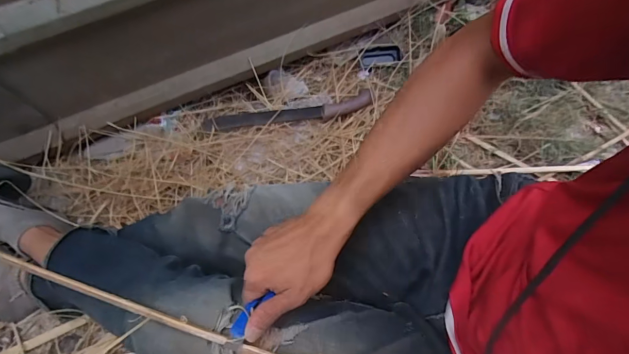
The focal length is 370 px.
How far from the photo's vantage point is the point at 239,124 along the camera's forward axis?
846 mm

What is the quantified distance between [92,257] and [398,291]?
453 mm

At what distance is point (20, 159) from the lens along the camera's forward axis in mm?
783

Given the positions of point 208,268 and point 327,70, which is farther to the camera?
point 327,70

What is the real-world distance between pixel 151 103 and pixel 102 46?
0.508ft

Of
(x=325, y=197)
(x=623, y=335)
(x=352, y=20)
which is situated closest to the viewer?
(x=623, y=335)

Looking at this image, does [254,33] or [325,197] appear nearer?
[325,197]

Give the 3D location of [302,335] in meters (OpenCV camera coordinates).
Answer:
(-0.014, 0.178, 0.413)

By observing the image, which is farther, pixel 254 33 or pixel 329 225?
pixel 254 33

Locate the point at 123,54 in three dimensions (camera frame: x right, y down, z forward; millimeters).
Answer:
(-380, -243, 737)

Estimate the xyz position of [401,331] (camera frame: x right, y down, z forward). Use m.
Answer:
(0.101, 0.179, 0.428)

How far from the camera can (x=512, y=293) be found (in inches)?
13.94

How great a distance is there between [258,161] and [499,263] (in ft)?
1.889

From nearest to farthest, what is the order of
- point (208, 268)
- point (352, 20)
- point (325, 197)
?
point (325, 197) < point (208, 268) < point (352, 20)

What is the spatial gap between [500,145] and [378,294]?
519 millimetres

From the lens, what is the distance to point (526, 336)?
329 millimetres

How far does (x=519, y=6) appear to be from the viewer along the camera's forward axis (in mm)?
316

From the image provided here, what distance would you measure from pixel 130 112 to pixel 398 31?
672 mm

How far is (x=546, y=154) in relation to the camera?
2.581 ft

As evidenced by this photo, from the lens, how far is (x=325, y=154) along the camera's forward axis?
2.688 ft

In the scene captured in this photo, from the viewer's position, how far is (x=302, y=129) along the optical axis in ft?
2.800

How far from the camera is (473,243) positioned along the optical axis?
0.397 m

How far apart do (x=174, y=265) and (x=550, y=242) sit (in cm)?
44.2
